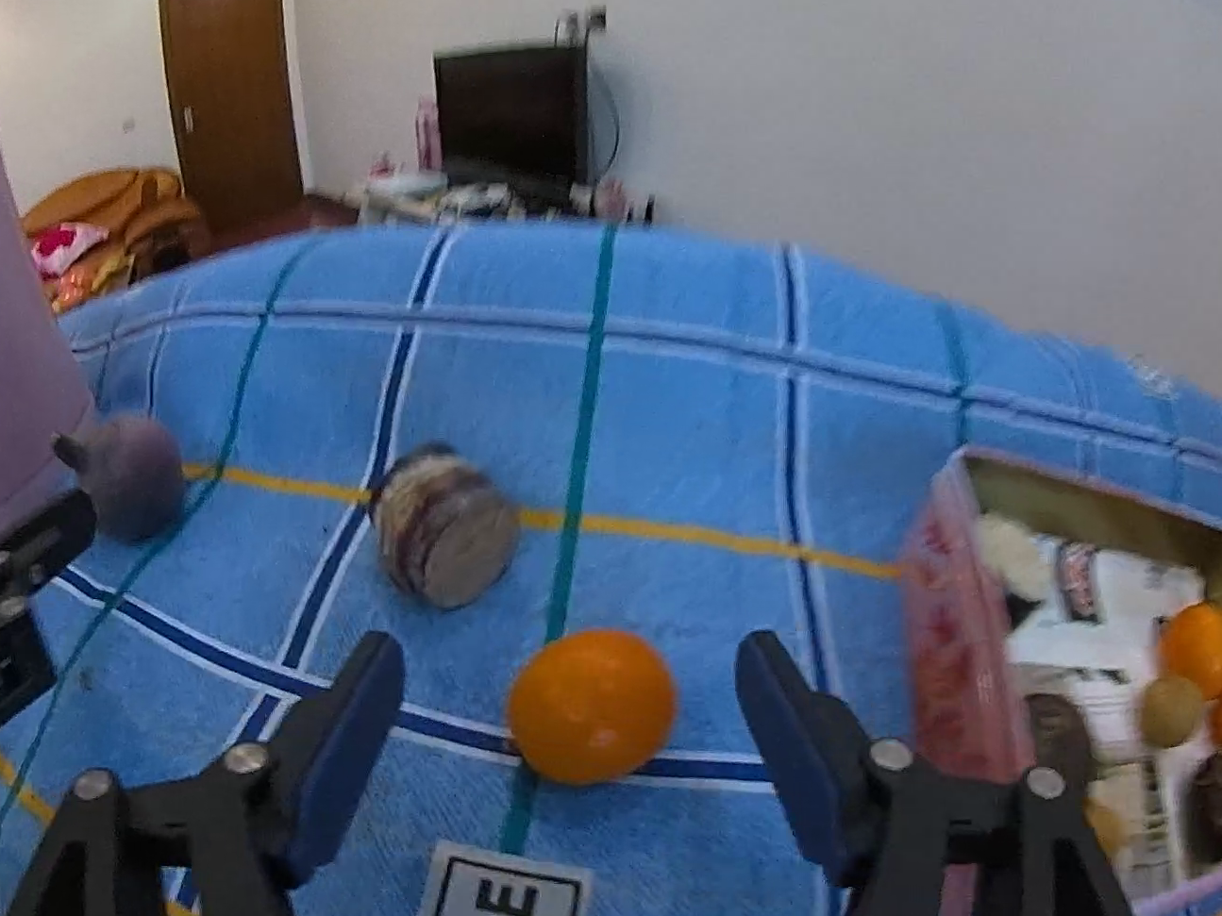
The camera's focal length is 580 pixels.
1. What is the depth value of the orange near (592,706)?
4.7in from the camera.
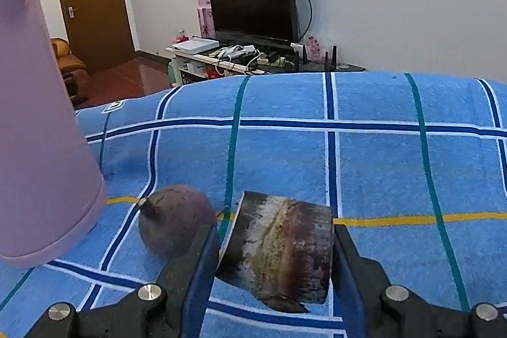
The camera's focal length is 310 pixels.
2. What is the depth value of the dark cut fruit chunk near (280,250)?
3.7in from the camera.
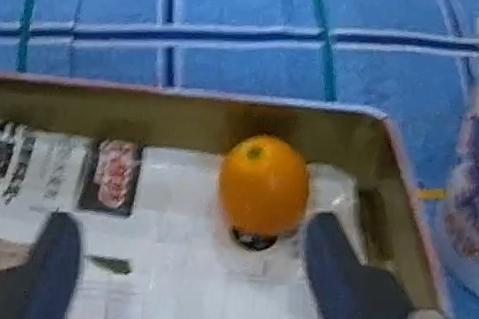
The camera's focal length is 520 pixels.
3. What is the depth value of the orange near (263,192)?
6.8in from the camera.
